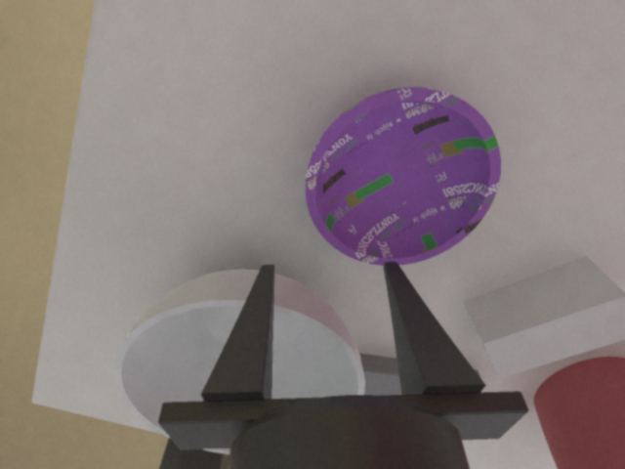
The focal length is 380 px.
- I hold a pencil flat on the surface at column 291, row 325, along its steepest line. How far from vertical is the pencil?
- 90°
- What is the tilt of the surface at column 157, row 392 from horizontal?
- 75°
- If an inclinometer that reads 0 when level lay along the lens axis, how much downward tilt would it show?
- 57°
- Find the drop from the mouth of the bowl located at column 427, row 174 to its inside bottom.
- 0.017 meters
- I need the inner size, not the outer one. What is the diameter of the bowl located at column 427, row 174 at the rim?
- 0.078 meters
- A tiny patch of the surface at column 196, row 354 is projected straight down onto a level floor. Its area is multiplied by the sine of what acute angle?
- 42°
